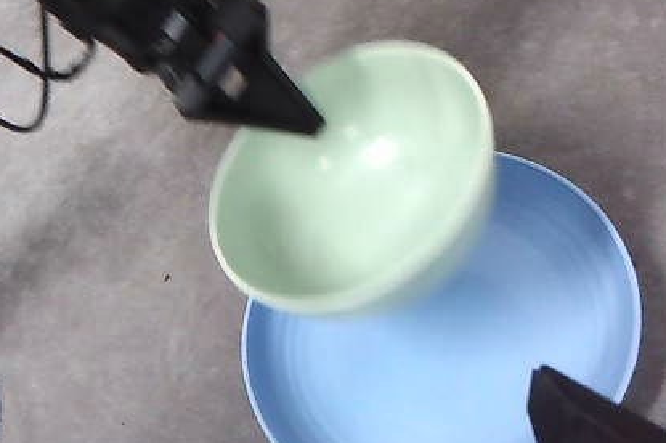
How far apart are the jaw tips and the green bowl at 349,219?
(a) 16.0 cm
(b) 25.8 cm
(b)
Is the blue plate at 395,408 on the gripper's right or left side?
(a) right
(b) left
(a)
How far is it, along the gripper's heading, from the fingertips to the blue plate at 395,408?
(a) 12.3 cm
(b) 7.6 cm
(c) 19.9 cm
(c)
